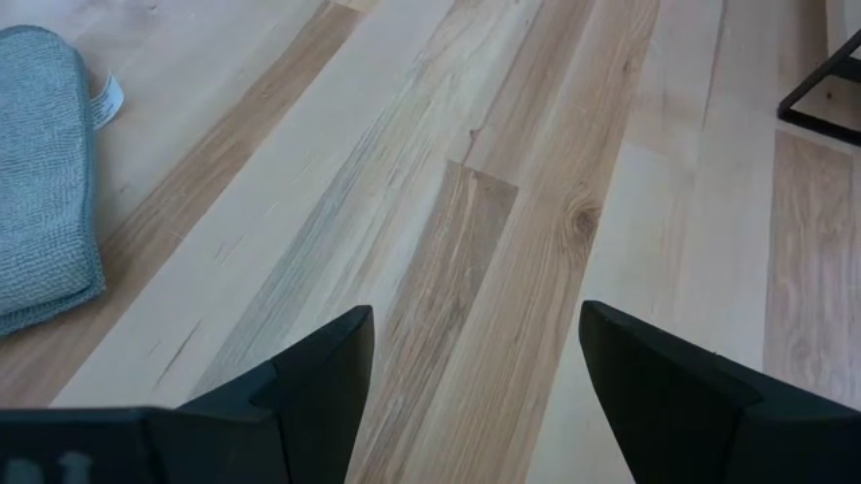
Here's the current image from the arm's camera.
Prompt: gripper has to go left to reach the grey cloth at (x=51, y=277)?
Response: yep

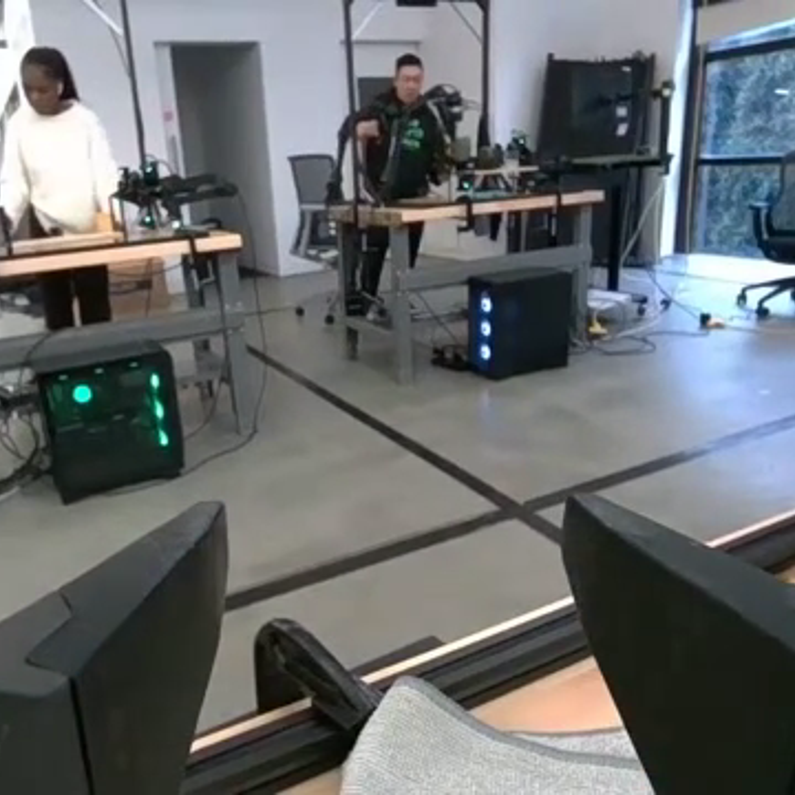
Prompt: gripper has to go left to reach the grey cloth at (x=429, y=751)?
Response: nope

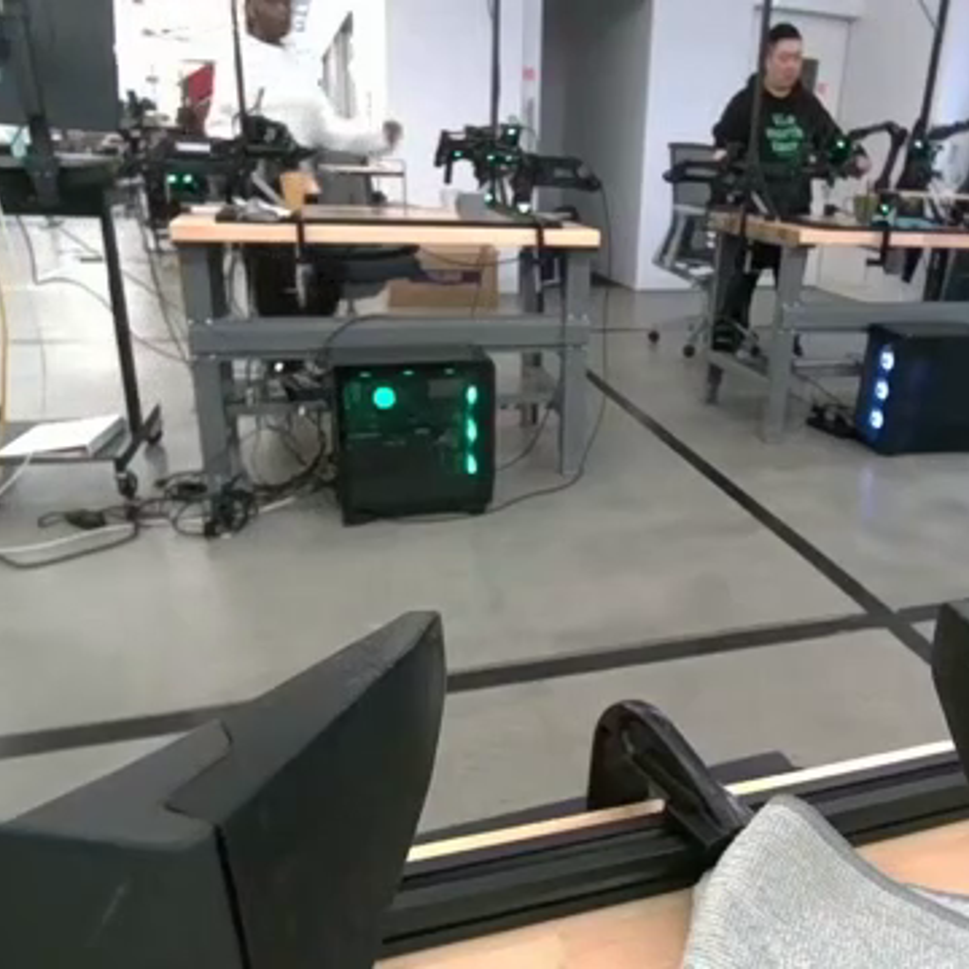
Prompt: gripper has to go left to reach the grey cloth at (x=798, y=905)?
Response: nope

